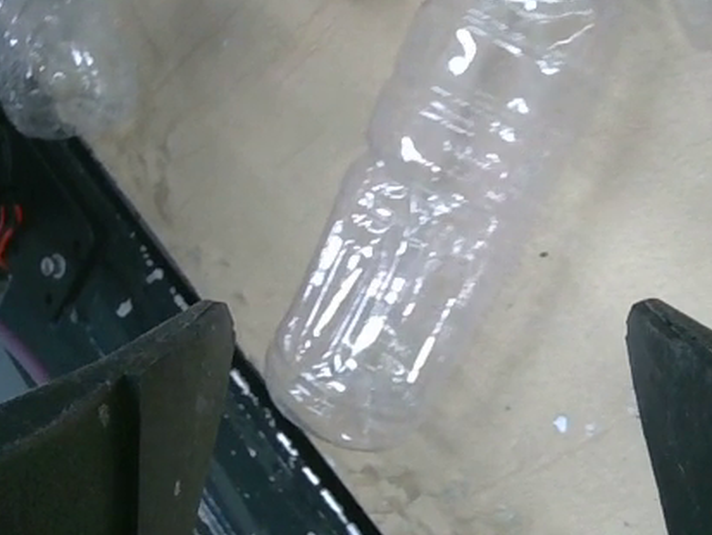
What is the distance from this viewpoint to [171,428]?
0.119 m

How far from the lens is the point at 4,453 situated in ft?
0.264

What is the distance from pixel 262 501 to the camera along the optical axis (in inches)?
13.97

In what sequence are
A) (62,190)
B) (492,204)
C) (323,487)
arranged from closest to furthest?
(492,204)
(323,487)
(62,190)

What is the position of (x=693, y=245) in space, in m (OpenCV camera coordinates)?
(0.110, -0.007, 0.232)

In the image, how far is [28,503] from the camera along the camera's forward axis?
0.080m

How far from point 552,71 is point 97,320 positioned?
29.3 cm

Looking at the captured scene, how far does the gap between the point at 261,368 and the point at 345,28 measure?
6.20 inches

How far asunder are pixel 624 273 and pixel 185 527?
17.3 cm

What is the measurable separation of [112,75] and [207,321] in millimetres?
291

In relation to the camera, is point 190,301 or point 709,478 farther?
point 190,301

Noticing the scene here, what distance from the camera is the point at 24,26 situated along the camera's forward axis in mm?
399

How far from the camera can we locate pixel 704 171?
0.747 ft

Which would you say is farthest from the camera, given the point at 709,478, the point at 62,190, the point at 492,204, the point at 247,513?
the point at 62,190

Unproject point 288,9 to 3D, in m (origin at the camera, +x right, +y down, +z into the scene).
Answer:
(-0.029, -0.114, 0.328)

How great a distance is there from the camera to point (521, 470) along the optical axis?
27.7 centimetres

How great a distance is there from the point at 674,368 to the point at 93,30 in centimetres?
37.1

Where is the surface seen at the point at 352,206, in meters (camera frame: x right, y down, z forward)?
(-0.001, -0.021, 0.252)

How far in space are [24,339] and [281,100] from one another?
22.9 cm

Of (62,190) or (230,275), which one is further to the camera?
(62,190)

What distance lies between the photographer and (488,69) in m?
0.222

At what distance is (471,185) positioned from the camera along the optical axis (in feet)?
0.782
